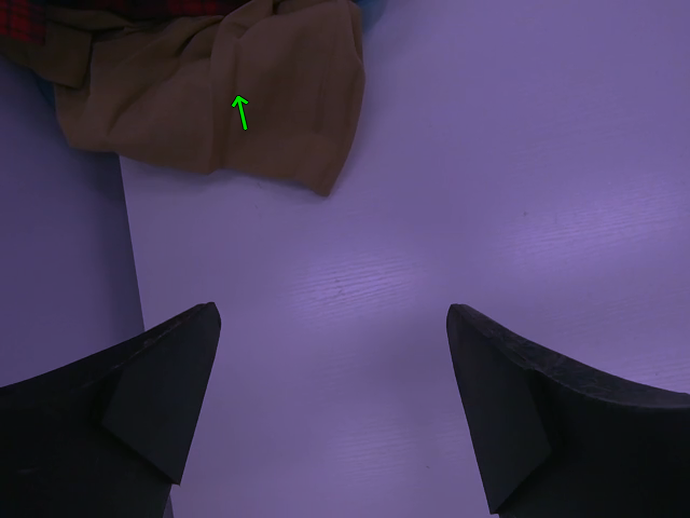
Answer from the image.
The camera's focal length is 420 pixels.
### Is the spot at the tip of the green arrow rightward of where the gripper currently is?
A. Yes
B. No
B

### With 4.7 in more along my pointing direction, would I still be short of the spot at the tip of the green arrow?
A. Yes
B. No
A

